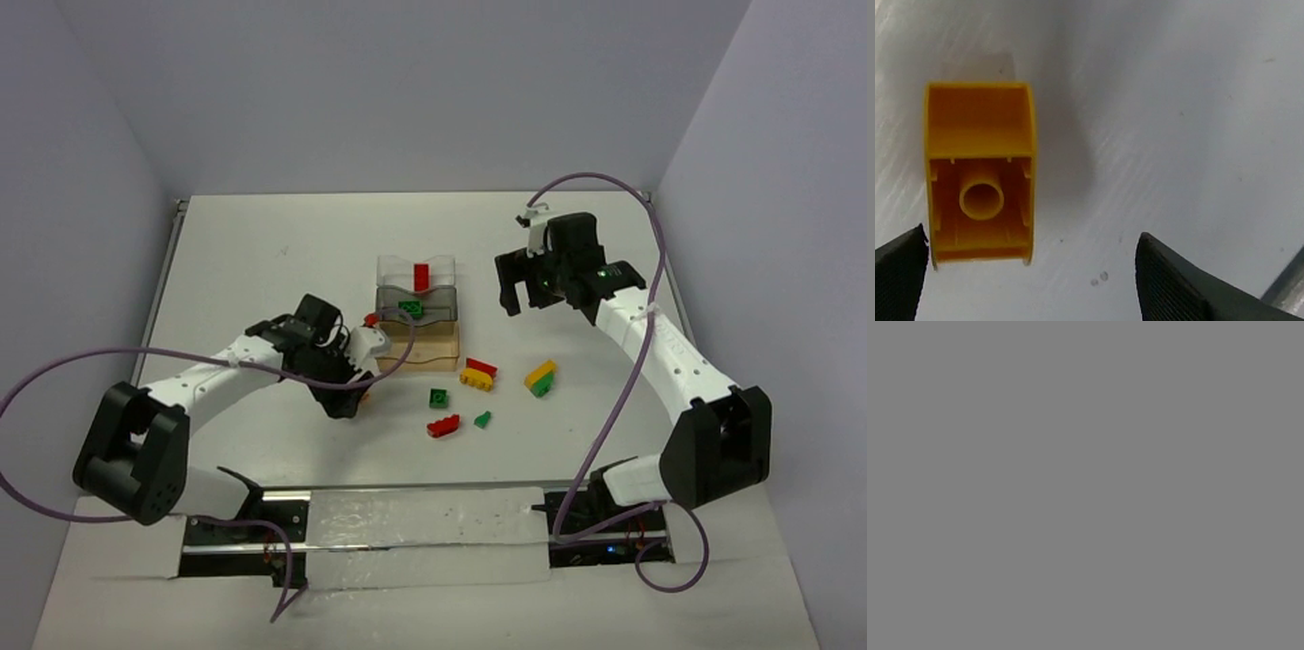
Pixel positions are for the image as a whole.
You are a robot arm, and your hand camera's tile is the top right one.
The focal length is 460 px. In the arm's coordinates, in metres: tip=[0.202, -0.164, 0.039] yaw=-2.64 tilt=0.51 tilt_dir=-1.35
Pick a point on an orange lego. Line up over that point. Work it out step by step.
Orange lego: at (981, 173)
Spot straight below the gripper: (1028, 238)
Gap right in the image ≈ -0.015 m
Gap up in the image ≈ 0.025 m
Image right, in the arm's axes = (cos(yaw), sin(yaw)) = (cos(-2.64), sin(-2.64)) = (-0.877, -0.481)
Image up, in the arm's axes = (-sin(yaw), cos(yaw)) = (0.481, -0.877)
Move = gap right × image right + gap up × image up = -0.015 × (-0.877, -0.481) + 0.025 × (0.481, -0.877) = (0.025, -0.015) m
New position = tip + move = (0.202, -0.164) + (0.025, -0.015) = (0.227, -0.179) m
Length of the move = √(0.025² + (-0.015)²) = 0.029 m
Lined up before moving (within 0.02 m)? 0.029 ≥ 0.02, so no
